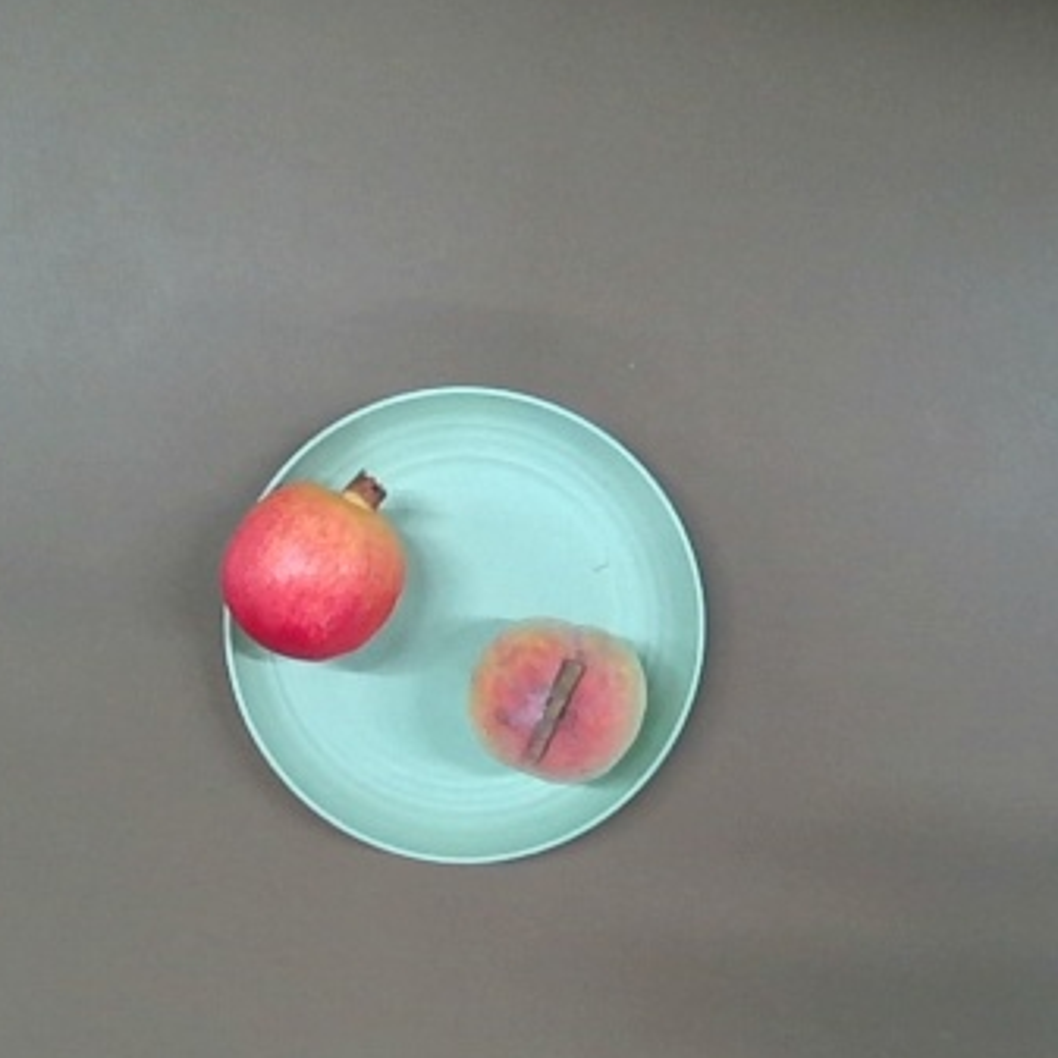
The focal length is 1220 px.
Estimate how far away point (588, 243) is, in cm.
57.2
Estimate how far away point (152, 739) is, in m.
0.61
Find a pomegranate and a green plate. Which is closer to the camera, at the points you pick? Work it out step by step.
Pomegranate: pixel (309, 563), depth ≈ 52.7 cm
Green plate: pixel (525, 516), depth ≈ 58.6 cm
Comparison: 52.7 < 58.6
Closer: pomegranate
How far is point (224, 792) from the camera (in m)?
0.61
